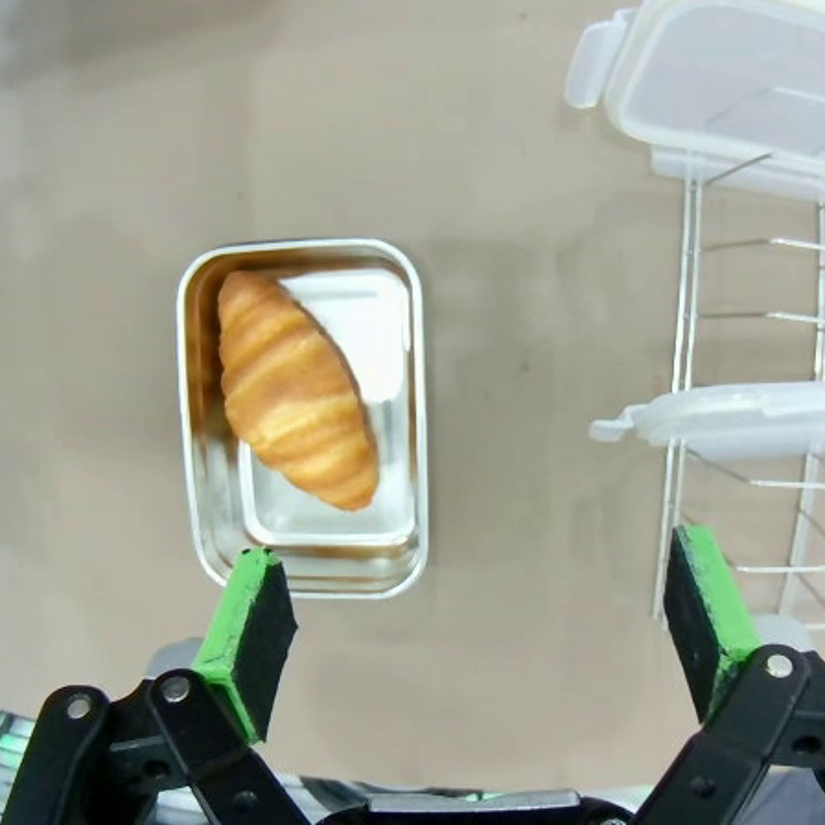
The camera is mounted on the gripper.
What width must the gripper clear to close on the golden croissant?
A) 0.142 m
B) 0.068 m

B

